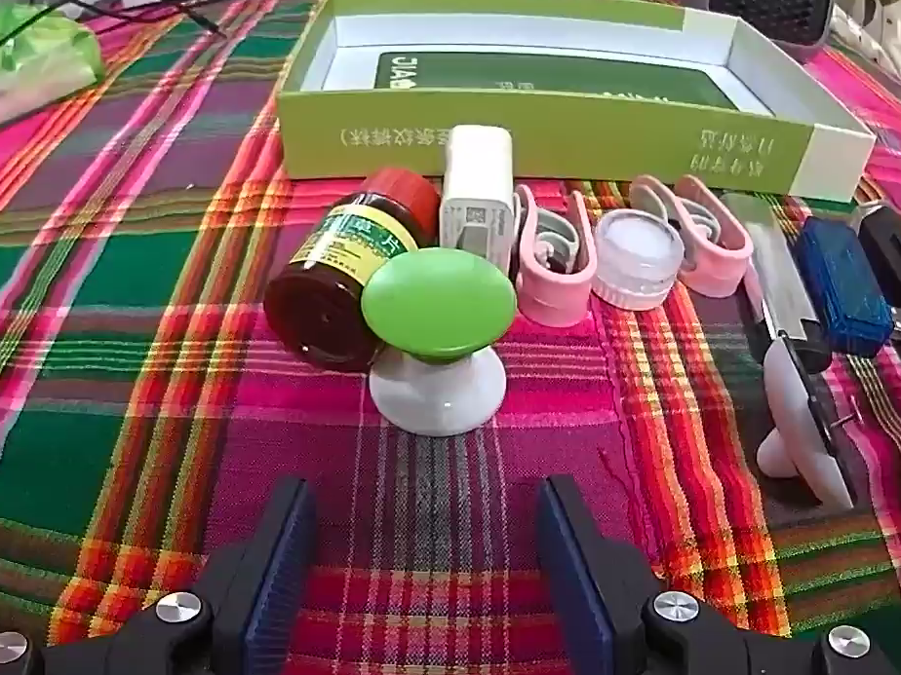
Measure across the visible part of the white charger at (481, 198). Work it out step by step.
Physical size ≈ 1.9 cm
Edges: (442, 196), (514, 200)
Size in pixels = √((514 - 442)² + (200 - 196)²) = 72 px
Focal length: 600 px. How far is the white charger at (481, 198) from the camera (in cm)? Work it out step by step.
Distance = focal length × physical size / size in pixels = 600 × 1.9 / 72 = 15.8 cm
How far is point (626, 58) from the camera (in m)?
0.298
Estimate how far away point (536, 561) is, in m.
0.116
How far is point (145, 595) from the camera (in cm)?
10.9
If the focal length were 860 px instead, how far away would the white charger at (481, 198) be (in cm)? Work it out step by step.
Distance = focal length × physical size / size in pixels = 860 × 1.9 / 72 = 22.7 cm
